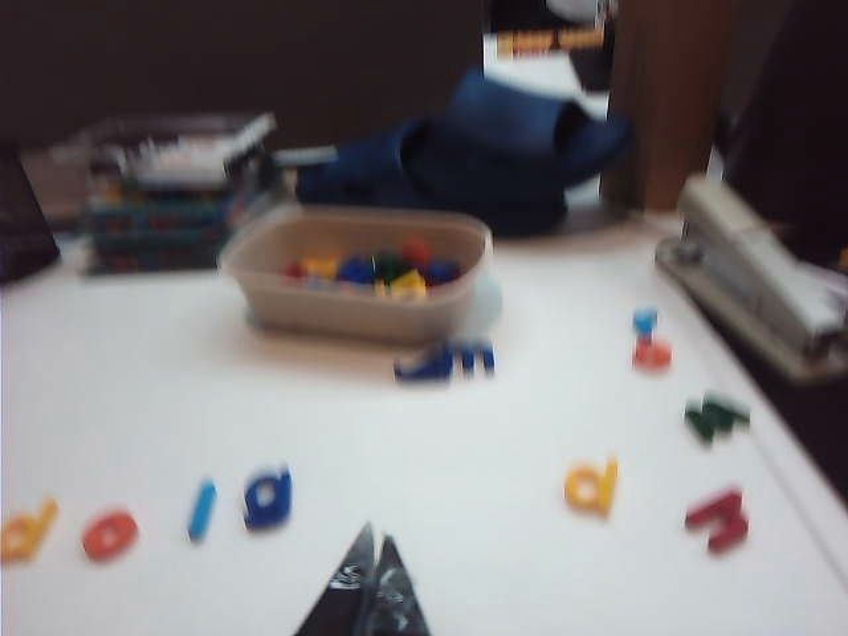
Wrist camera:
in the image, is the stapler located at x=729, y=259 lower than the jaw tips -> No.
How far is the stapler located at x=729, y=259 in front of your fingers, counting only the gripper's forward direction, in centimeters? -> Approximately 30.1 centimeters.
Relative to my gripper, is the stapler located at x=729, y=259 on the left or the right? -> Pretty sure it's right.
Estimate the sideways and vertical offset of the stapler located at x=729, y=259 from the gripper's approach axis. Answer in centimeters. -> Shift 19.8 centimeters right and 9.4 centimeters down.
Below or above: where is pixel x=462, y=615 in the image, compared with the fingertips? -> Pixel x=462, y=615 appears below the fingertips in the image.
